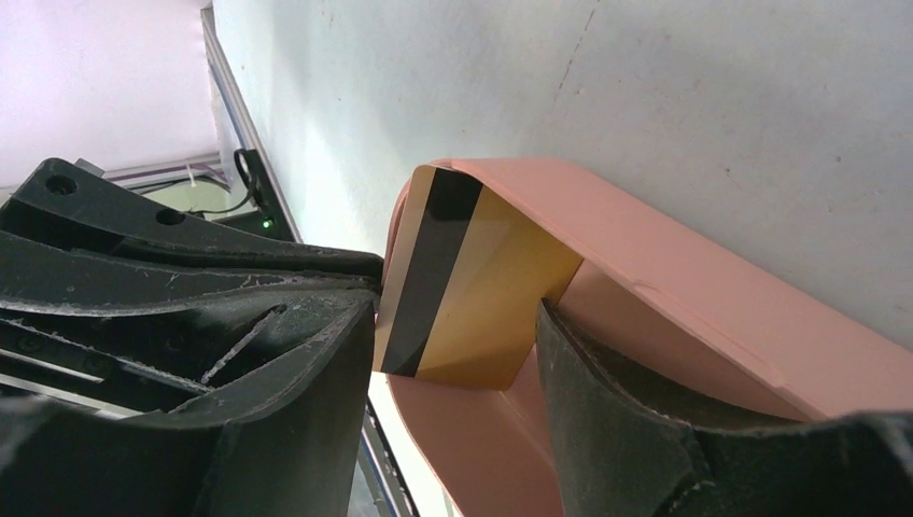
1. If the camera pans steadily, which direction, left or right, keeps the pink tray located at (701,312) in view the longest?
right
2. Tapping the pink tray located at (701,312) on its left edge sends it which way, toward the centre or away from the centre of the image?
away from the centre
